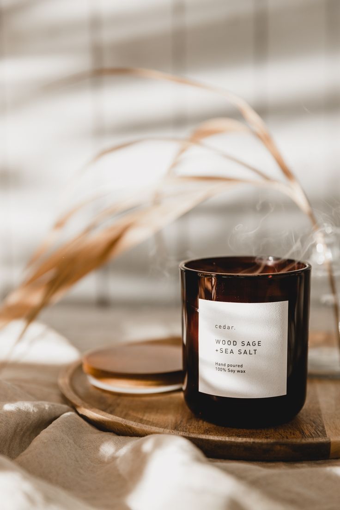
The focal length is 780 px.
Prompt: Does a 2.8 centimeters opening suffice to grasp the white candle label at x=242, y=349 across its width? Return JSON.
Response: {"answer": false}

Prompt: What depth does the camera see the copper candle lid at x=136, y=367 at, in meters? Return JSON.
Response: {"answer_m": 0.556}

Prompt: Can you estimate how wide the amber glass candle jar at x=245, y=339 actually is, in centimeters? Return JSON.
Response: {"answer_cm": 7.5}

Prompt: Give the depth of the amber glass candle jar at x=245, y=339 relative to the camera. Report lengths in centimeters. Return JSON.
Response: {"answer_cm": 47.3}

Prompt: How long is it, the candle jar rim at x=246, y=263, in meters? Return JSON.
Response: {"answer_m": 0.087}

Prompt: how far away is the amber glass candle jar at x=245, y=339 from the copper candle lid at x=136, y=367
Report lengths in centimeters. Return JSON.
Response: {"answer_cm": 11.2}

